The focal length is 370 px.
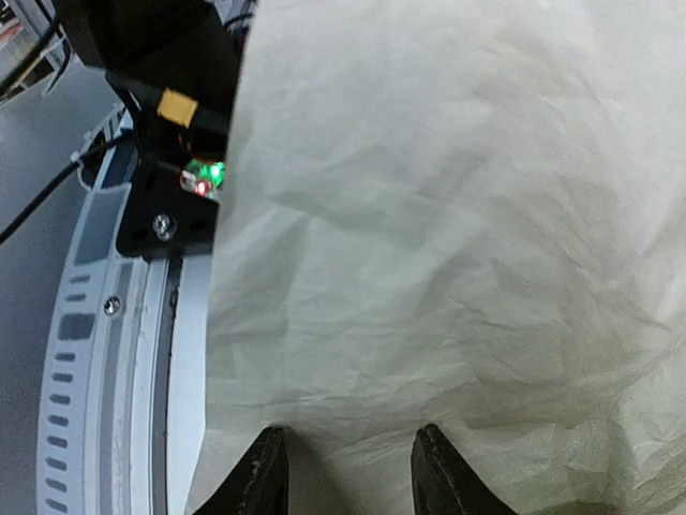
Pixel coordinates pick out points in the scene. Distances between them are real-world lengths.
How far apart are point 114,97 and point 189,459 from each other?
276 millimetres

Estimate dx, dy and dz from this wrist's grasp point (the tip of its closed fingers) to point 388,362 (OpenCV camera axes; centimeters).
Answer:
(1.3, -1.8, 2.1)

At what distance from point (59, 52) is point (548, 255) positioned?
1.706 ft

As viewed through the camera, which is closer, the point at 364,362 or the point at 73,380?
the point at 364,362

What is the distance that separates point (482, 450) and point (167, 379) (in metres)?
0.12

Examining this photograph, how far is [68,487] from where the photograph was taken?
0.11 m

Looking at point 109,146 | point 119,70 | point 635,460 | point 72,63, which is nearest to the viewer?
point 635,460

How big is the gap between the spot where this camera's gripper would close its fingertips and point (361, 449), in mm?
17

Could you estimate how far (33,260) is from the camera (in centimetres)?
17.7

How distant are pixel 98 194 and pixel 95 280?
0.06 m

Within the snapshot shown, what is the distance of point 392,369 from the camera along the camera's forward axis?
114mm

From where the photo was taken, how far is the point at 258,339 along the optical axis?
0.12 meters

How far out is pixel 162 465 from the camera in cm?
11.8

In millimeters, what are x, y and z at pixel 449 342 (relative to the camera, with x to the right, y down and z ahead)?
(35, 29, 115)

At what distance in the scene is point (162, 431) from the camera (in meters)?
0.12

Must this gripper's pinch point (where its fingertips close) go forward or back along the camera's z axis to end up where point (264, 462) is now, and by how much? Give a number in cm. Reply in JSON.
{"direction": "back", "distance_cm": 1.9}

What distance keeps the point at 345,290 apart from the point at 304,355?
0.03 metres

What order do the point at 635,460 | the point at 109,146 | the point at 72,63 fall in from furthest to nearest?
the point at 72,63 > the point at 109,146 > the point at 635,460

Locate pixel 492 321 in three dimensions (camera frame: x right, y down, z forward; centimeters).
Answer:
(5.0, 2.2, 11.5)

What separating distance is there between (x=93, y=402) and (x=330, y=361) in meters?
0.12

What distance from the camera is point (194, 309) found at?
5.81 inches

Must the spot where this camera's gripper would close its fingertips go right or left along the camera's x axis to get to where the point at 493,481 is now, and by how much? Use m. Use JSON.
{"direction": "right", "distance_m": 0.046}

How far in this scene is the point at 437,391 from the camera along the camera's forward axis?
0.11 metres

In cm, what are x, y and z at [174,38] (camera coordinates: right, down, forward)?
(-8.0, -10.2, 13.8)

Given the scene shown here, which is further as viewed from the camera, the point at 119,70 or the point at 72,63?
the point at 72,63

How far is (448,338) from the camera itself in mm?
115

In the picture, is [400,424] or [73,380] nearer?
[400,424]
